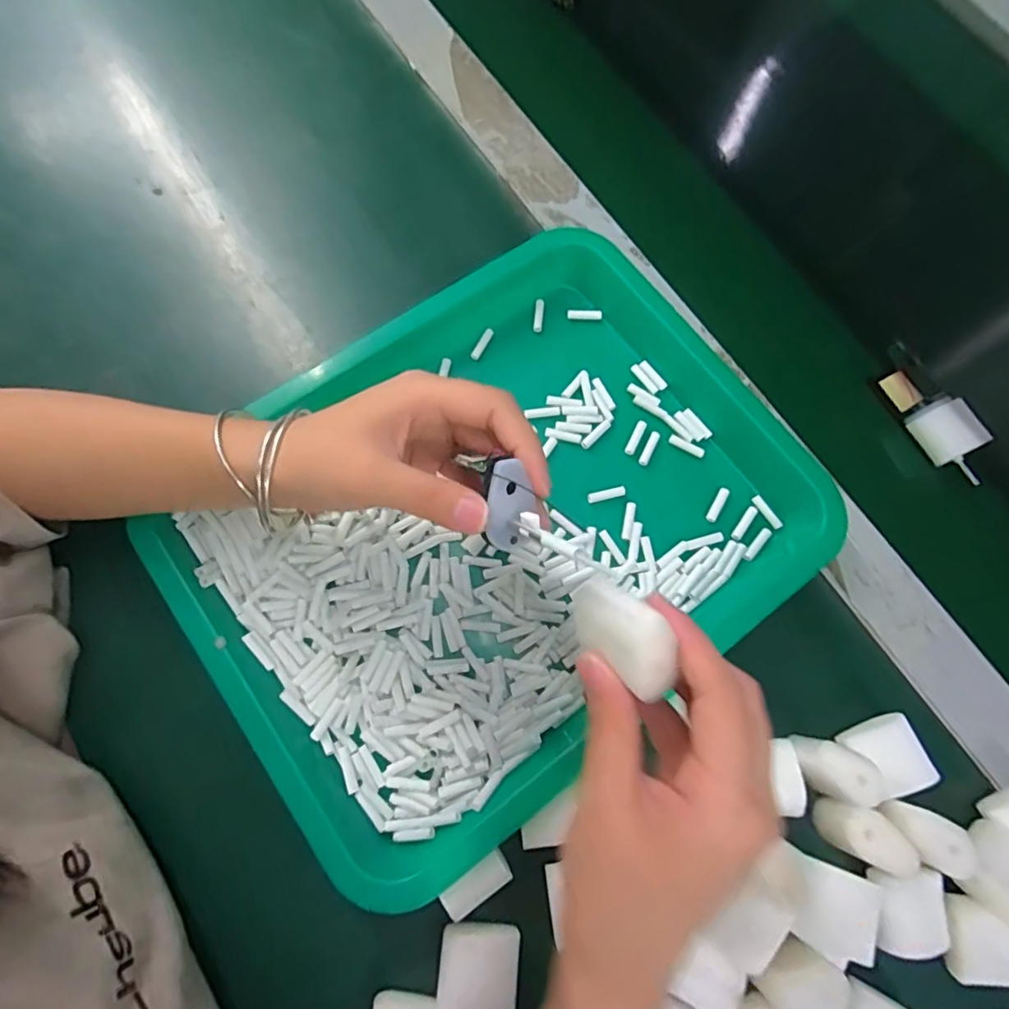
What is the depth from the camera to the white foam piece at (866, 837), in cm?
28.0
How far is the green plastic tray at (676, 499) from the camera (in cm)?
32.1
